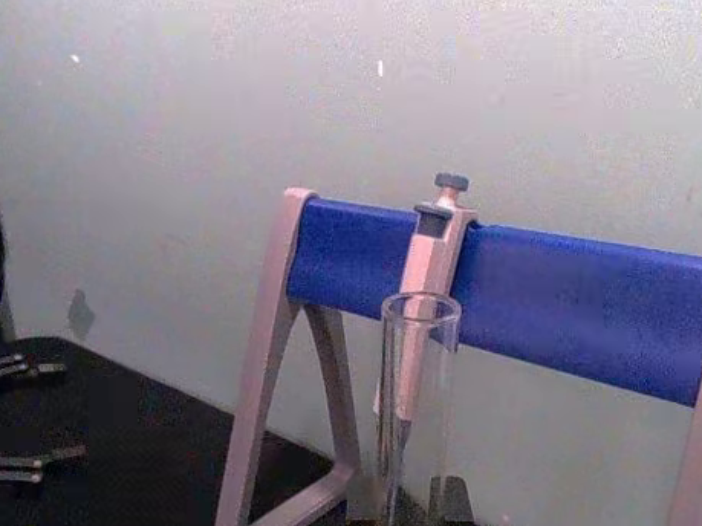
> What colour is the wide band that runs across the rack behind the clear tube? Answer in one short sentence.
The band is blue.
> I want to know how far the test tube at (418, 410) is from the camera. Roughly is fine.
0.12 m or so.
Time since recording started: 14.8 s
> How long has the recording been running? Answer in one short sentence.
The recording has been running for 14.8 s.
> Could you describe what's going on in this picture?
A pipette with a dark plunger top hangs on a stand that has pale legs and a wide crossbar. A clear, open-topped tube stands in front of it, partly overlapping the pipette. Behind them is a plain greyish wall, with a black surface at the lower left.
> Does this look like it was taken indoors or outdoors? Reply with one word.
Indoors
